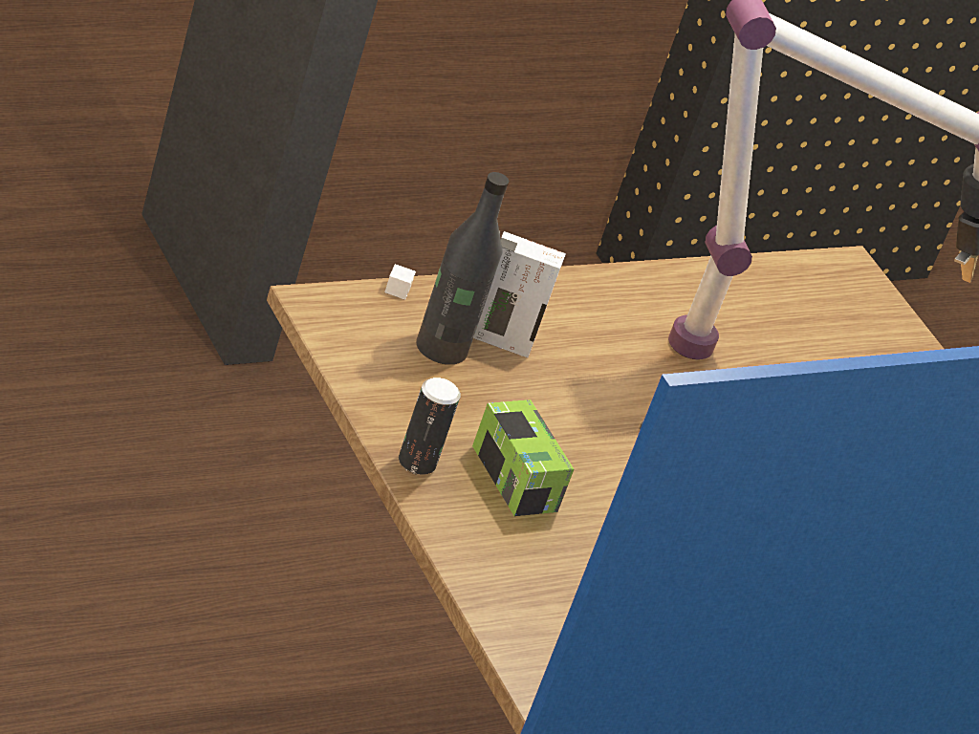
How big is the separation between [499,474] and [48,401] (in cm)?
154.0

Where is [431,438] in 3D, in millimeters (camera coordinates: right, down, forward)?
(-77, 95, 3978)

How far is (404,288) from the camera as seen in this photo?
4308 millimetres

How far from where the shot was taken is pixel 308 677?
16.354ft

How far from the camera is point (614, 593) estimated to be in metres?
3.551

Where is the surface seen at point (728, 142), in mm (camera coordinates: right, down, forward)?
(334, -312, 4169)

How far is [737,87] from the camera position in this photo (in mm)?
4101

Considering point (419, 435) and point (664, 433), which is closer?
point (664, 433)

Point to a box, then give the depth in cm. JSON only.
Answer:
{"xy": [522, 458], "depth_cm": 398.1}

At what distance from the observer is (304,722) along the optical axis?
4.901 meters

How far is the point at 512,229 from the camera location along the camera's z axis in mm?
6162

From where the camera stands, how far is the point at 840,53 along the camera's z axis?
4.114 meters

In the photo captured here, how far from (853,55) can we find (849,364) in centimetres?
79.8

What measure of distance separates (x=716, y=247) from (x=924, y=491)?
28.45 inches

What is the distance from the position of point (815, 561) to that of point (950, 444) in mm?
220

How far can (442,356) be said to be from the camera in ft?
13.841

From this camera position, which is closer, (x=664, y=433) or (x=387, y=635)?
(x=664, y=433)

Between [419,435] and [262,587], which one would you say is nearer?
[419,435]
